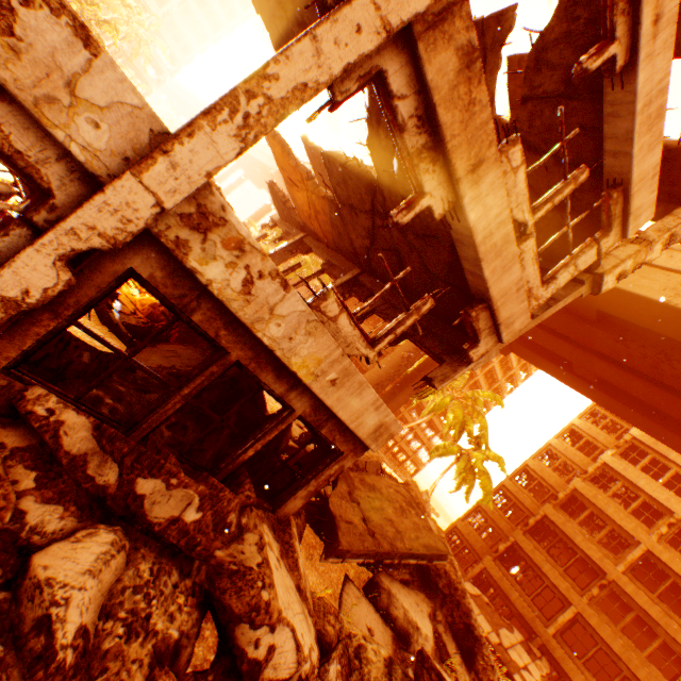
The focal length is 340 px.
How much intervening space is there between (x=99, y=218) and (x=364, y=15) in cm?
277

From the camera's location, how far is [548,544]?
24.5 m

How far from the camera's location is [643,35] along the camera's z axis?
427cm

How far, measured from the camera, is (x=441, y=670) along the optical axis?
488cm

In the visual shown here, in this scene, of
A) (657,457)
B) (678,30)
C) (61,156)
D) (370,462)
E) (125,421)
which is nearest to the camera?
(61,156)

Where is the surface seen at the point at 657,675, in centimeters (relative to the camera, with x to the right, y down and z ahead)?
(1753, 1854, 1886)

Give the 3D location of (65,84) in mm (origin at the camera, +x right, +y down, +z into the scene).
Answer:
(-1919, -1785, 2375)

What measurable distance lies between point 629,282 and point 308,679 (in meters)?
18.6

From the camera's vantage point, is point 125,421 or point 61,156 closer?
point 61,156

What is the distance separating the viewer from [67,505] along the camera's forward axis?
3139mm

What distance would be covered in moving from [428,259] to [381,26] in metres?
4.13

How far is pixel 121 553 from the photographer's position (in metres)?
3.04

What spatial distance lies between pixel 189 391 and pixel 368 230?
19.8ft

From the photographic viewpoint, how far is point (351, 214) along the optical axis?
881 centimetres

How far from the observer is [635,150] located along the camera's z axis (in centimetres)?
520

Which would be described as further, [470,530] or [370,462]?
[470,530]

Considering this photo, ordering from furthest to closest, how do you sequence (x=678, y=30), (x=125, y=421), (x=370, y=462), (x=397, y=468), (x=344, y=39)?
1. (x=397, y=468)
2. (x=370, y=462)
3. (x=678, y=30)
4. (x=125, y=421)
5. (x=344, y=39)

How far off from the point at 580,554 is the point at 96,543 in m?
30.5

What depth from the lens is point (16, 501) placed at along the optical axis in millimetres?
2785

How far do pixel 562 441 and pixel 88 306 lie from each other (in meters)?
39.1

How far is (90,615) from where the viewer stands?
272 cm

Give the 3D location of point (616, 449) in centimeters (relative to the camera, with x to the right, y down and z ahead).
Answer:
(2116, 836, 2609)

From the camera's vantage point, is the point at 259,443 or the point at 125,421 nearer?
the point at 125,421
